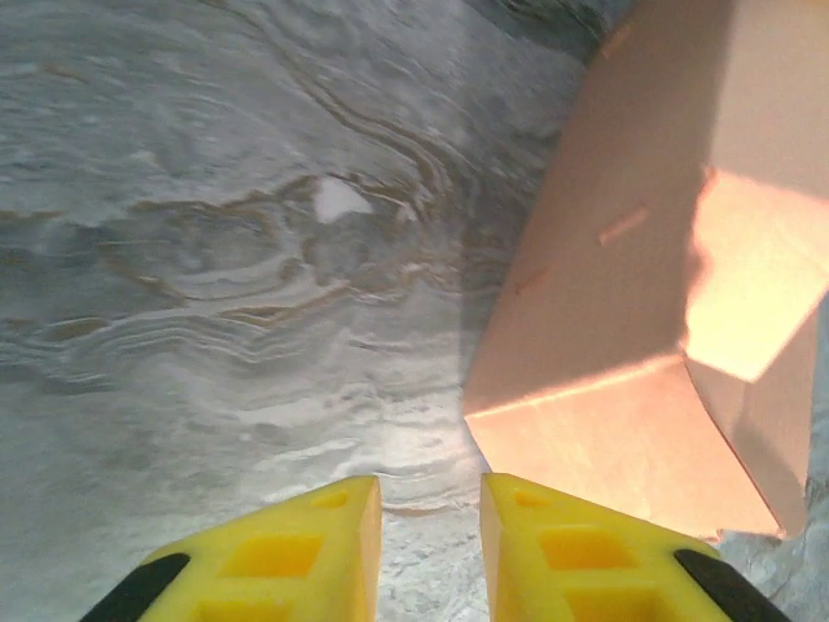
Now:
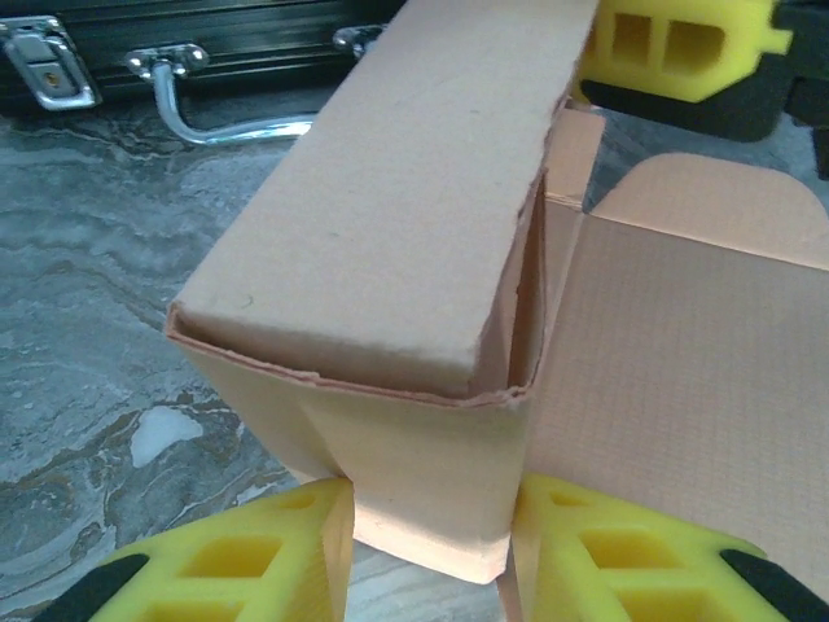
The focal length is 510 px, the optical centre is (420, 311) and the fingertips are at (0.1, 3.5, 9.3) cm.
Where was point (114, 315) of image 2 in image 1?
[278, 76]
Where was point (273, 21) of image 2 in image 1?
out of view
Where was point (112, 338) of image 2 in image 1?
[280, 99]
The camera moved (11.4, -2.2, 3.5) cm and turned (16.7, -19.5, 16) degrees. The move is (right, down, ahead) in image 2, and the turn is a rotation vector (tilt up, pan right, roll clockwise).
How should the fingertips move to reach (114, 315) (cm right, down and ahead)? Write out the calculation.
Same point in image 1: (278, 76)
Lens distortion: small
Without the rotation = (278, 76) rotated by (-16.7, 19.5, -16) degrees = (425, 264)
Parallax in x = 425 − 114 = 311 px
Pixels from centre = 425 − 420 = 5 px
Depth = (focal length × move right − pixels from centre × move ahead) / parallax = (510 × 11.4 − 5 × 3.5) / 311 = (5814 − 17.5) / 311 = 5796.5 / 311 = 18.6 cm
Right of the camera = (x − centre x) × depth / focal length = (114 − 420) × 18.6 / 510 = -11.2 cm
Down from the camera = (y − centre y) × depth / focal length = (315 − 311) × 18.6 / 510 = 0.1 cm
Offset = (right, down, depth) − fingertips = (-11.2, 0.1, 18.6) − (0.1, 3.5, 9.3) = (-11.3, -3.4, 9.3) cm
Between the fingers? no
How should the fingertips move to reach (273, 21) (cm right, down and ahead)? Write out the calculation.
Same point in image 1: out of view, so can't triangulate
Depth ≈ 22.7 cm
Right of the camera ≈ -6.6 cm
Down from the camera ≈ -13.1 cm
Offset = (right, down, depth) − fingertips = (-6.6, -13.1, 22.7) − (0.1, 3.5, 9.3) = (-6.7, -16.6, 13.4) cm
Between the fingers? no
